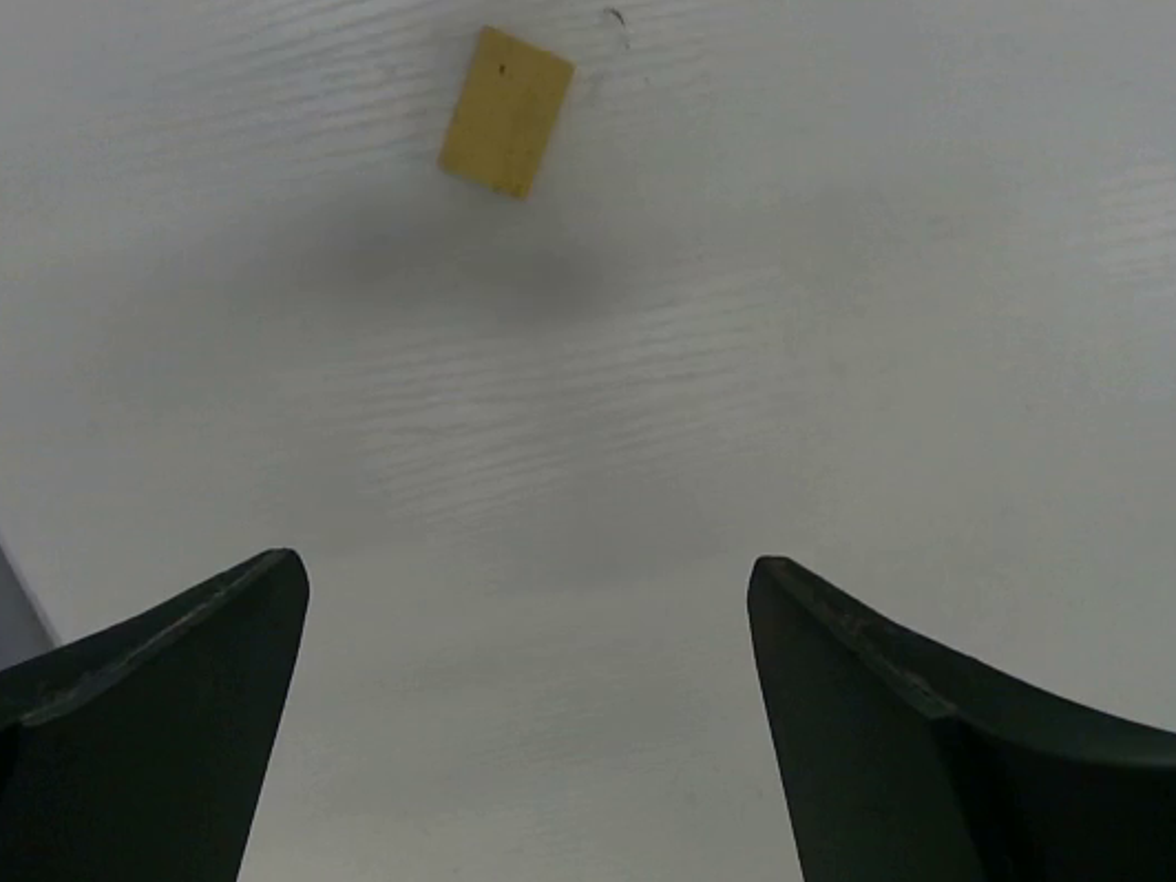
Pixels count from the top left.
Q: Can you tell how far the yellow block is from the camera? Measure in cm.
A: 19.6 cm
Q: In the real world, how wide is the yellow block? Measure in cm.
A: 2.2 cm
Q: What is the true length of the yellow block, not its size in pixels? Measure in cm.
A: 3.3 cm
